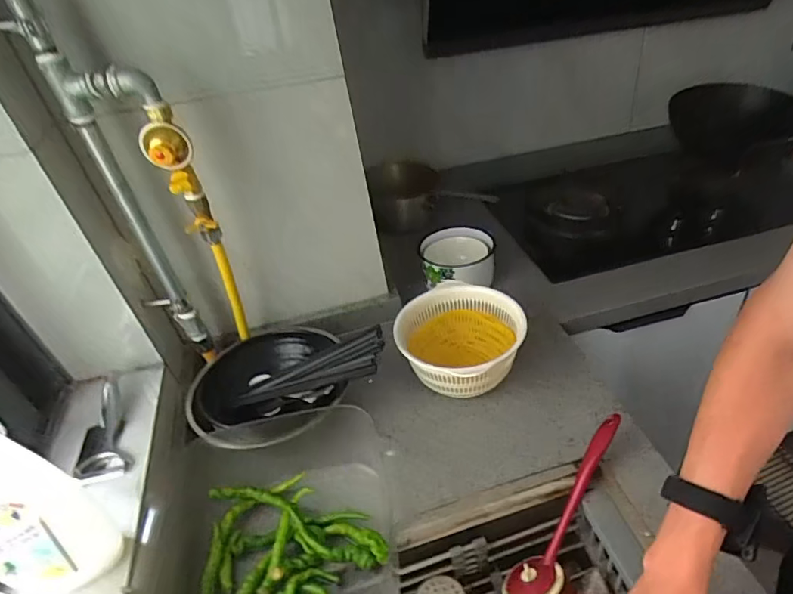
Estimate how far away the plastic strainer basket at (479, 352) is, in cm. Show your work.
Edge pixels: (392, 335), (526, 335)
Real span ≈ 20.7 cm
Span in pixels = 526 - 392 = 134 px
Focal length ≈ 510 px
Distance from the camera = focal length · real span / span in pixels = 510 · 20.7 / 134 = 78.8 cm
